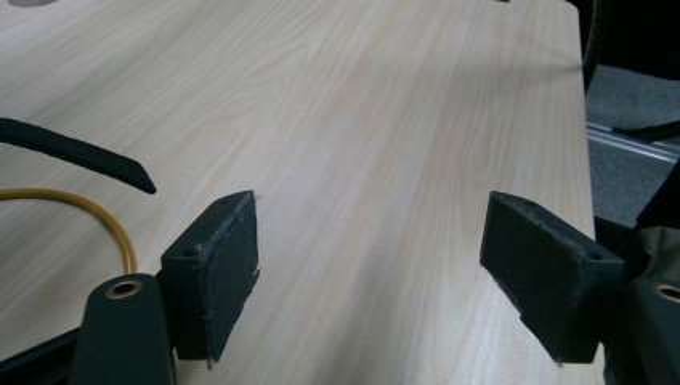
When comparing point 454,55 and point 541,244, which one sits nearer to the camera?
point 541,244

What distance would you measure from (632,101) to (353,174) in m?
1.717

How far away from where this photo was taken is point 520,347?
16.3cm

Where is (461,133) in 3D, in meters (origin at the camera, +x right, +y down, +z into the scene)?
(0.087, -0.042, 0.249)

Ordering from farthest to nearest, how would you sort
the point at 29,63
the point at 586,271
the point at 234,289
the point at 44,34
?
the point at 44,34, the point at 29,63, the point at 234,289, the point at 586,271

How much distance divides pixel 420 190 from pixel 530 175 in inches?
3.00

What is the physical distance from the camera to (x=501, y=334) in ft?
0.544

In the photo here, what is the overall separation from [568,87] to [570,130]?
5.8 cm

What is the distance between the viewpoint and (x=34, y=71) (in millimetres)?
270

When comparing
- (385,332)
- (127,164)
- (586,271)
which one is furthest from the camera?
(385,332)

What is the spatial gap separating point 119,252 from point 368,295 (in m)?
0.131

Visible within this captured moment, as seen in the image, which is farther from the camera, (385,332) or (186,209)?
(186,209)

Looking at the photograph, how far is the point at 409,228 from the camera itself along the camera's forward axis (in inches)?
7.84

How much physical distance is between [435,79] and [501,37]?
106mm

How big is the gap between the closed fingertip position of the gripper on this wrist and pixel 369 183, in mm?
105

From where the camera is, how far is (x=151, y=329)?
0.058m

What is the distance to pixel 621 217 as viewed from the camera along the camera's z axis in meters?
1.051

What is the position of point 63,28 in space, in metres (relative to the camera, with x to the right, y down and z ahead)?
(-0.249, -0.148, 0.310)

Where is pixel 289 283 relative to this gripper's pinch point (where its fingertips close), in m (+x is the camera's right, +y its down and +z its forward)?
(-0.035, 0.038, 0.063)

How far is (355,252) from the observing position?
0.189m

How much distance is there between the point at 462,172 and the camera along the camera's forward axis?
227mm

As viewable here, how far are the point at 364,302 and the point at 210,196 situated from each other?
0.355ft

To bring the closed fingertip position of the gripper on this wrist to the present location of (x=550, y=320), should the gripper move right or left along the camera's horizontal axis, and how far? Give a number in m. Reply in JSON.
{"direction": "right", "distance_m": 0.035}

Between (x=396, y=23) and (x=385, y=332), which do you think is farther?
(x=396, y=23)

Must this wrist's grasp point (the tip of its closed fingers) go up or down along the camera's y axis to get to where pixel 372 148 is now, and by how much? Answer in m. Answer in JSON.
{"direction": "up", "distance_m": 0.038}

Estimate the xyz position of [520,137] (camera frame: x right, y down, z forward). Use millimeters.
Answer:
(130, -40, 250)

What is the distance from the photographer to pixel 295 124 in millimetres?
247
